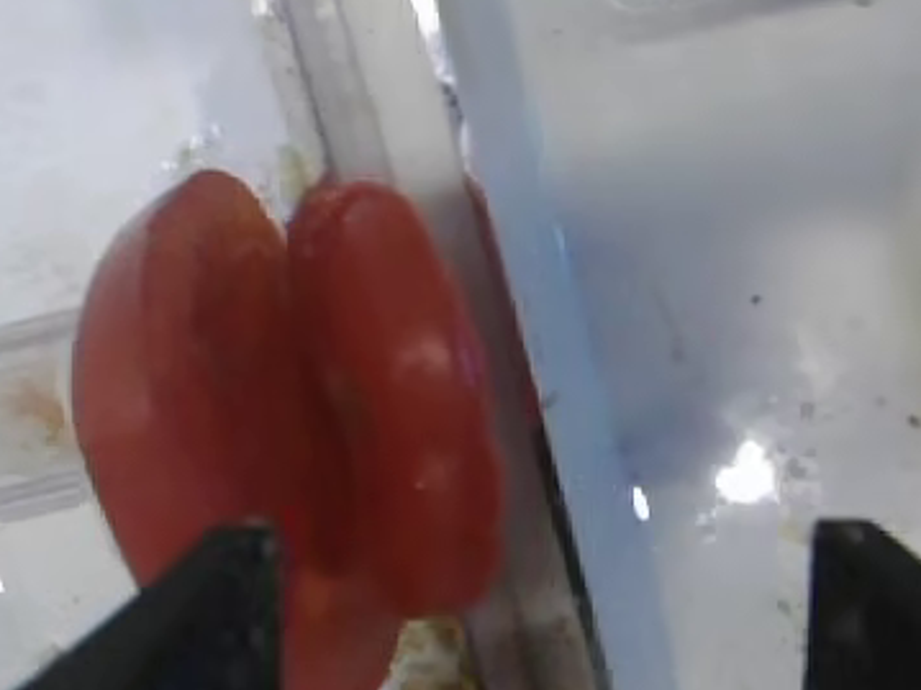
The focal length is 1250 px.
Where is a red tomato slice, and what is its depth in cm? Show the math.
Position in the image: (386, 324)
Edges: (349, 183), (462, 610)
Apparent span = sqrt((462 - 349)^2 + (610 - 183)^2) = 442 px
Real span: about 5.9 cm
Depth = focal length * real span / apparent span = 1250 * 5.9 / 442 = 16.7 cm
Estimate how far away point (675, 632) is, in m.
0.236
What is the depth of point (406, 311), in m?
0.159
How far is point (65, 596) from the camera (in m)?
0.253
